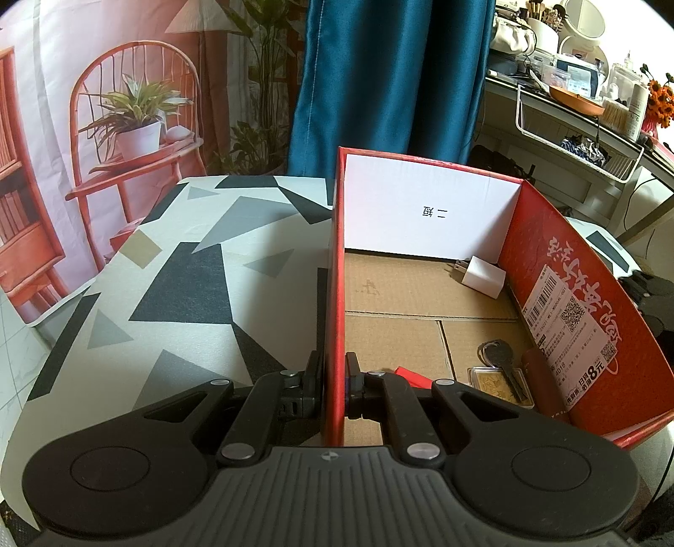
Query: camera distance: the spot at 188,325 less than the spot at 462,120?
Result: yep
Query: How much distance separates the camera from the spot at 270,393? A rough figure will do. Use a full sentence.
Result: The estimated depth of the spot at 270,393 from the camera is 9 centimetres.
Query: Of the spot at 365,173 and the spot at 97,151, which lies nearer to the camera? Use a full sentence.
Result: Comparing how far the spot at 365,173 and the spot at 97,151 are from the camera, the nearer is the spot at 365,173.
